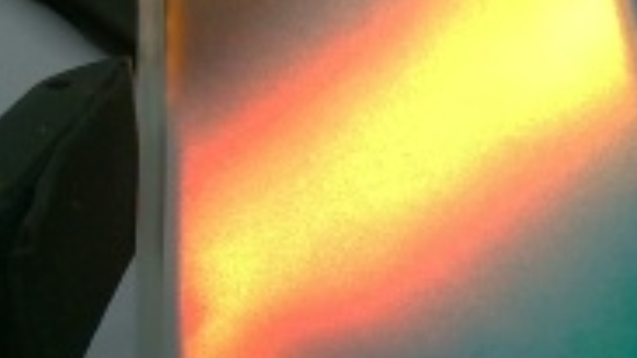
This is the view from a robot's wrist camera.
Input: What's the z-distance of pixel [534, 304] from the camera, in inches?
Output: 3.1 inches
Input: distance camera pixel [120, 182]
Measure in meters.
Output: 0.089 meters
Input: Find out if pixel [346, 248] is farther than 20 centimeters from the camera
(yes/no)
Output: no
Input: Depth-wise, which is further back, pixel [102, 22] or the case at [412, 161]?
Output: pixel [102, 22]
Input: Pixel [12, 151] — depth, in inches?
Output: 3.0 inches
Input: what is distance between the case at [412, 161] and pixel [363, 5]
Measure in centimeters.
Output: 2.0 centimeters
